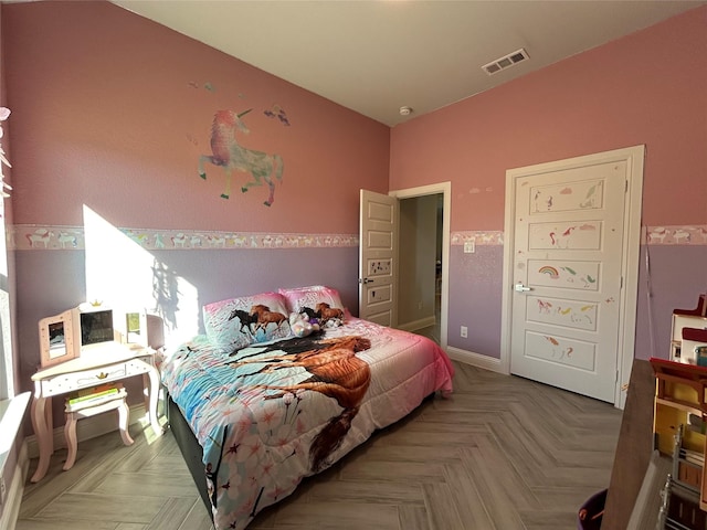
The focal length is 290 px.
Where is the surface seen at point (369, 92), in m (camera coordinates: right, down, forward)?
(0.17, -1.84, 3.09)

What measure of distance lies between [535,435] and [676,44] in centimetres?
294

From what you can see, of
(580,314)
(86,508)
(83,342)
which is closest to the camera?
(86,508)

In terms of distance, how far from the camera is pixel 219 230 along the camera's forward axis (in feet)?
8.32

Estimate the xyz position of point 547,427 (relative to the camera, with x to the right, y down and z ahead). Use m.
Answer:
(1.43, 1.20, 2.13)

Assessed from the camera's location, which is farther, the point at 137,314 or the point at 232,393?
the point at 137,314

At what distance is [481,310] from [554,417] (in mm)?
1171

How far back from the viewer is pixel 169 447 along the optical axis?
6.35 feet

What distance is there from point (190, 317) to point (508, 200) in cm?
315

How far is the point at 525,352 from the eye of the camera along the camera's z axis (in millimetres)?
2889

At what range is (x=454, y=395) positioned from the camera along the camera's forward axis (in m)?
2.58

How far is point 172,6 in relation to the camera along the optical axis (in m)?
2.02

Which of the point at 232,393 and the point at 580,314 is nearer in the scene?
the point at 232,393

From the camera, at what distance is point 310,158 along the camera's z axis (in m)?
3.15

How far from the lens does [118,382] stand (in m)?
2.01

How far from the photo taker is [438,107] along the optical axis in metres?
3.41

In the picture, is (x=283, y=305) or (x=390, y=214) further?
(x=390, y=214)

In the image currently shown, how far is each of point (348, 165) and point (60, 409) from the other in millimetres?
3280

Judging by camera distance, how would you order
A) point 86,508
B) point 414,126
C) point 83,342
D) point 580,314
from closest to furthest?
point 86,508 < point 83,342 < point 580,314 < point 414,126

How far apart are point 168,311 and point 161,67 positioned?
74.0 inches

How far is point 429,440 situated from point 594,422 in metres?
1.32

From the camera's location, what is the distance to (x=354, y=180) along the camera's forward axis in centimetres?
359

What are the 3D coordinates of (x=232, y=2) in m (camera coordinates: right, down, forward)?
(-0.83, -1.79, 1.98)
